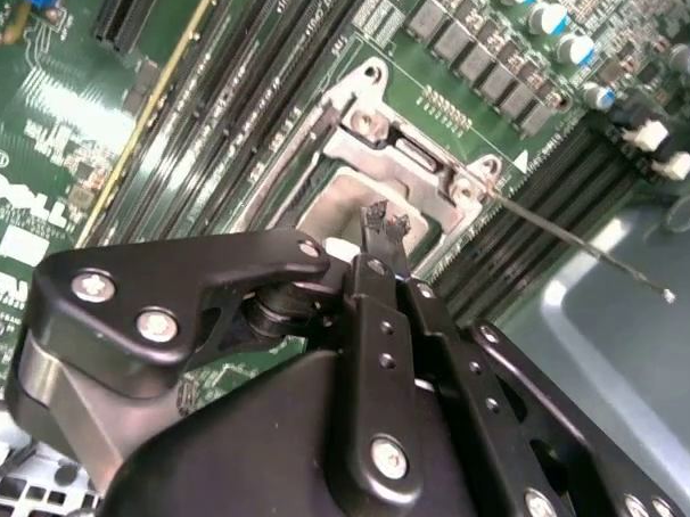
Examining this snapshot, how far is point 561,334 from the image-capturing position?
18.6 cm

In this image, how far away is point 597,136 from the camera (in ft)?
0.53

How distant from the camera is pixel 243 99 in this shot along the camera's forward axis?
0.14 meters

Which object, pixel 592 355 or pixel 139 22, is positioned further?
pixel 592 355

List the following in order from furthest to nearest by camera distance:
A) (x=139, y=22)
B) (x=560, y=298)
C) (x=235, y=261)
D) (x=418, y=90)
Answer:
1. (x=560, y=298)
2. (x=418, y=90)
3. (x=139, y=22)
4. (x=235, y=261)

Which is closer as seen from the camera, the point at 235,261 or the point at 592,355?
the point at 235,261

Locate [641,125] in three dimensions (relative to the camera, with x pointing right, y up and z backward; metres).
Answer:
(0.098, 0.044, -0.149)

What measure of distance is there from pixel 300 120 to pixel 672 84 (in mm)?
133

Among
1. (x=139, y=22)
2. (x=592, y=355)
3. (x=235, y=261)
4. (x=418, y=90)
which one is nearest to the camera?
(x=235, y=261)

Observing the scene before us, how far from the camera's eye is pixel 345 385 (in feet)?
0.25

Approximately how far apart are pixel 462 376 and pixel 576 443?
3.2 cm

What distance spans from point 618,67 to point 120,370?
0.569 ft

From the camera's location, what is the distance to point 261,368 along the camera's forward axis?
200mm

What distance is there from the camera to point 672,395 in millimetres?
145

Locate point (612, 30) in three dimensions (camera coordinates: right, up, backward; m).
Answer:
(0.087, 0.075, -0.147)

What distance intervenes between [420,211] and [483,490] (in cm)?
10.7

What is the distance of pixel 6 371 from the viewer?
0.18m

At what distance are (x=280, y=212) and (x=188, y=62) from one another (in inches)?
2.17

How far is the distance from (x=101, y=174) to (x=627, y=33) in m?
0.18

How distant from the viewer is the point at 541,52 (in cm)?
14.7

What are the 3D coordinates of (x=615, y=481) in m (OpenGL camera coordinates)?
(0.053, -0.044, -0.088)

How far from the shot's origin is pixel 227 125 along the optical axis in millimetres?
142
